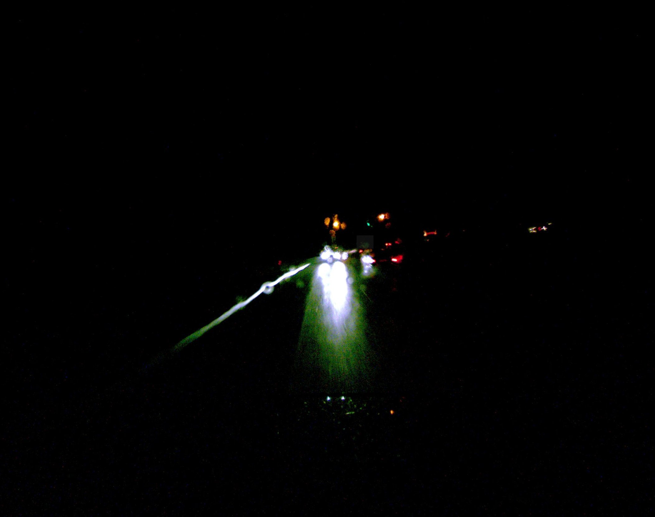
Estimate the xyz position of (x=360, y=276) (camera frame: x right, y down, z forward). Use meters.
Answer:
(1.81, 0.96, 15.70)

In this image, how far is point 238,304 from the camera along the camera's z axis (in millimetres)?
8162

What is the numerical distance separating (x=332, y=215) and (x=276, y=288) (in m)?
68.3

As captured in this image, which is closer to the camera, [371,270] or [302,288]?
[302,288]

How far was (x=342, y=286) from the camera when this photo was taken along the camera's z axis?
38.8 feet

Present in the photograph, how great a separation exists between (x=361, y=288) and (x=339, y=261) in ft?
66.1

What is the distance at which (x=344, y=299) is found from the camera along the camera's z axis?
891 cm

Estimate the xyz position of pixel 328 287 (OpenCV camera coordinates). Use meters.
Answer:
(0.04, 1.18, 11.82)

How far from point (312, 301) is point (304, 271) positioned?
470 inches

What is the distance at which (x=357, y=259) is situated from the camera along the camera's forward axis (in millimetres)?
34185

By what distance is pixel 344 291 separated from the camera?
10496 millimetres

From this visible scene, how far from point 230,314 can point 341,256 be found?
26.1 m

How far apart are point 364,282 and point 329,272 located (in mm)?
6154

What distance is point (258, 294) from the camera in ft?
33.3

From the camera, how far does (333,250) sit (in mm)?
33232

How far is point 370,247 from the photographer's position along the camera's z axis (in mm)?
44606

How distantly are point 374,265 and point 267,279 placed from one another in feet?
20.3

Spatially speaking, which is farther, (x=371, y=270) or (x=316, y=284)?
(x=371, y=270)

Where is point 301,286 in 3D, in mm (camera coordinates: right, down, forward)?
(-1193, 1263, 12801)

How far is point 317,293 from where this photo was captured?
35.1 ft
